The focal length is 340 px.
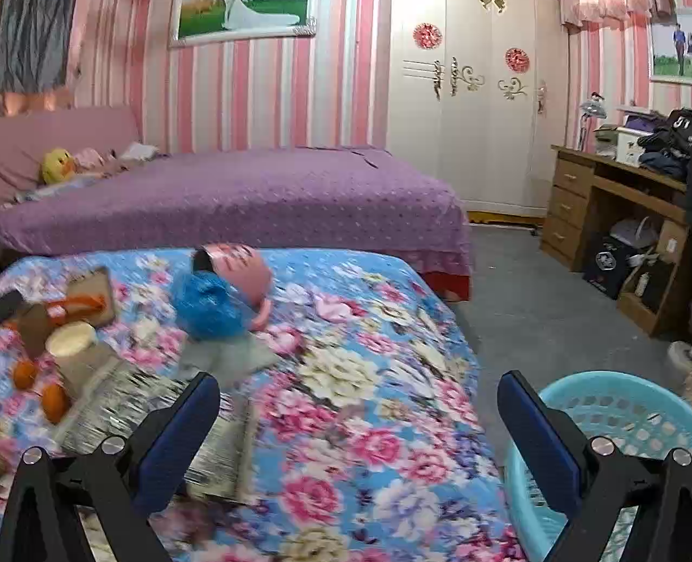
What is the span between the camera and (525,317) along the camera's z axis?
1.298 meters

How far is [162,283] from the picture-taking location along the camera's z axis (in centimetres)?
39.4

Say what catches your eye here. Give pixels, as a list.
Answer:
- blue basket (644, 425)

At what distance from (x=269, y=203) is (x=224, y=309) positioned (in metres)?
0.780

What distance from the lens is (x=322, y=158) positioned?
70.06 inches

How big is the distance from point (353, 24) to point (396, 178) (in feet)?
7.115

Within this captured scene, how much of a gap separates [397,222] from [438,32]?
74.32 inches

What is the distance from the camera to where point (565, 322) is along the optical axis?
4.113 ft

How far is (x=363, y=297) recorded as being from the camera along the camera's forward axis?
381 mm

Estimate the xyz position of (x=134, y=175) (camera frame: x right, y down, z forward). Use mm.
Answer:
(-1184, -590, 1545)

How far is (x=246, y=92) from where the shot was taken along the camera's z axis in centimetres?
250.0

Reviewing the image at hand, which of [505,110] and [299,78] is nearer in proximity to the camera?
[505,110]

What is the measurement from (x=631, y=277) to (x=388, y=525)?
6.099 ft

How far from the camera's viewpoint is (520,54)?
1928 mm

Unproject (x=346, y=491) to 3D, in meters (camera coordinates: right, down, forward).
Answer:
(0.000, 0.128, 0.175)

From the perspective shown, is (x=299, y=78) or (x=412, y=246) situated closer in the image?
(x=412, y=246)

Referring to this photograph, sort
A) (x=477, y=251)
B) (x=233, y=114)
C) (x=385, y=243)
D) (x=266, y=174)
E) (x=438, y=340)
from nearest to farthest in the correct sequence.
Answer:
(x=438, y=340)
(x=385, y=243)
(x=266, y=174)
(x=477, y=251)
(x=233, y=114)

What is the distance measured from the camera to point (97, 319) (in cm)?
32.4
